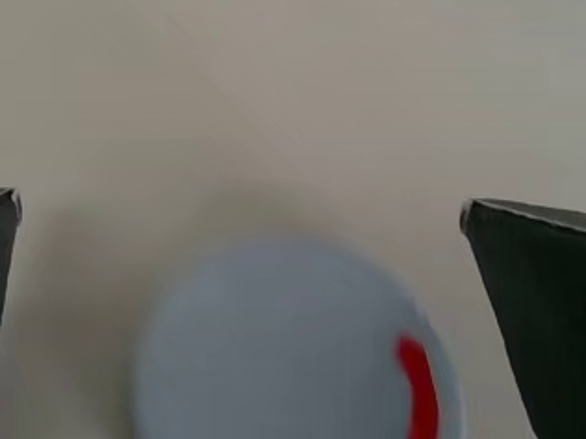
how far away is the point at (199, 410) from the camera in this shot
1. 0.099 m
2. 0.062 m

1. 0.099 m

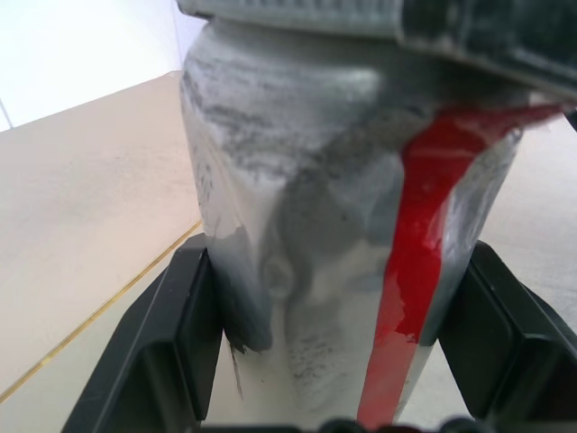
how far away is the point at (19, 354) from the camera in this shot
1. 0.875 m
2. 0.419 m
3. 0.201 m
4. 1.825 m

3. 0.201 m

